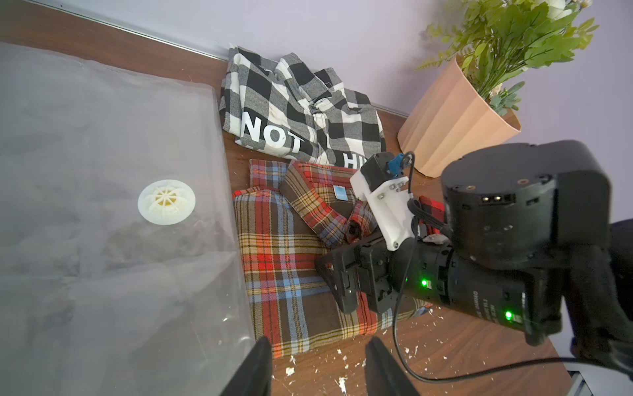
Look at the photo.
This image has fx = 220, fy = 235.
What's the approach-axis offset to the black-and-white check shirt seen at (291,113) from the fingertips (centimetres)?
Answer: 32cm
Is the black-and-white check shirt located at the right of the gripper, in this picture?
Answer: No
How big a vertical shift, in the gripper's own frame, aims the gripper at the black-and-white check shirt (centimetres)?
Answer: Up: 6cm
